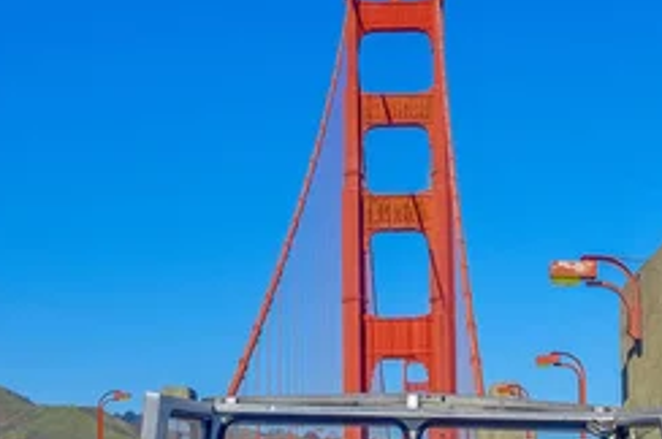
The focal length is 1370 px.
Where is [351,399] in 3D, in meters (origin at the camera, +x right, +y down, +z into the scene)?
(0.11, 1.01, 7.64)

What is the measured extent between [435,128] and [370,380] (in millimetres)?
12275

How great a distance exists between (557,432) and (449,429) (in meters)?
0.68

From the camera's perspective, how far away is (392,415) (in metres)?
7.57

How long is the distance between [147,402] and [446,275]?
28.3 m

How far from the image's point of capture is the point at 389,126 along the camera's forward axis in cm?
4346

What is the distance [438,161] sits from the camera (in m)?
41.4

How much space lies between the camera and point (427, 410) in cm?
754

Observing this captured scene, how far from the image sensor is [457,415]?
7509 mm

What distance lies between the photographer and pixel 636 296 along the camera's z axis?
26446mm

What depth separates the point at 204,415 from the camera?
24.8 feet

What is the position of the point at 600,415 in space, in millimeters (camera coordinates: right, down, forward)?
(1491, 1087, 7485)

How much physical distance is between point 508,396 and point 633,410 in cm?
73

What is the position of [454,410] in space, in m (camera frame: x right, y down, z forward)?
(0.68, 1.06, 7.53)

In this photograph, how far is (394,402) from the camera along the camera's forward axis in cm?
757

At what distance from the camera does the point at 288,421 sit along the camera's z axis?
7.90m
